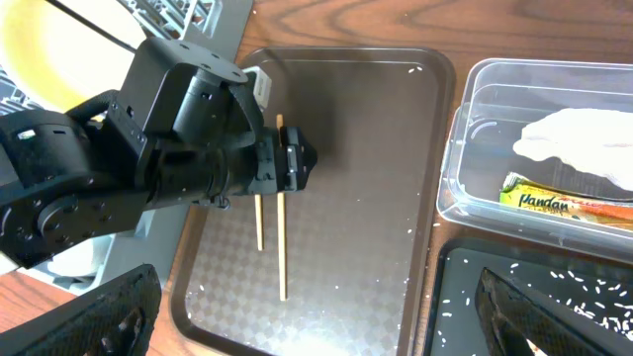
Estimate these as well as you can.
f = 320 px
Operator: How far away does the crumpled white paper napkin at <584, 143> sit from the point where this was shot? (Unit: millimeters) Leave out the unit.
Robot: 298
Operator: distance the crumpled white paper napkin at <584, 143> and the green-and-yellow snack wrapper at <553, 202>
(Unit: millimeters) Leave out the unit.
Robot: 60
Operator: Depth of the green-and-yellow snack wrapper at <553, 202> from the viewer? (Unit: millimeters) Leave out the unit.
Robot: 311
